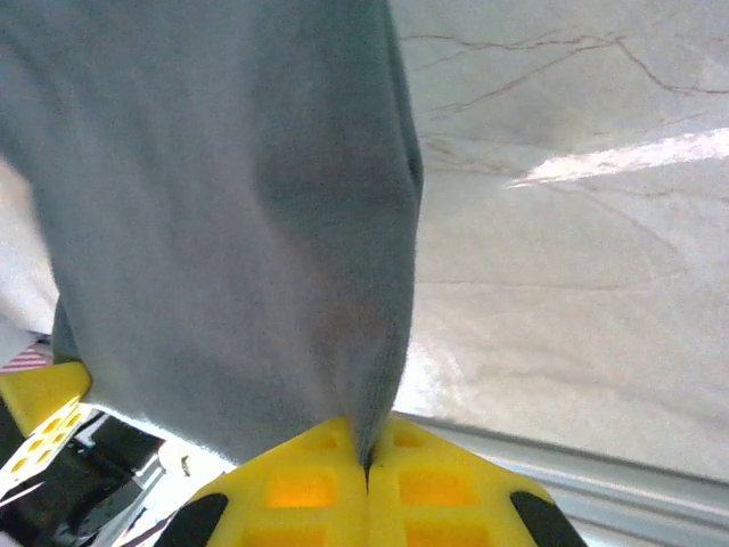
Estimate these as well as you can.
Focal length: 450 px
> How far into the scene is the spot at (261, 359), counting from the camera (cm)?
17.8 cm
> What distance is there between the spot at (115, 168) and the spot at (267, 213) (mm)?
95 mm
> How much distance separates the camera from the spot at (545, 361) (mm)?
166 mm
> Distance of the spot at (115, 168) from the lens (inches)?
7.7 in
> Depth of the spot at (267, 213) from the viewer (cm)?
14.7 cm
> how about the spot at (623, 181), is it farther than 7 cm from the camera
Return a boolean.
true
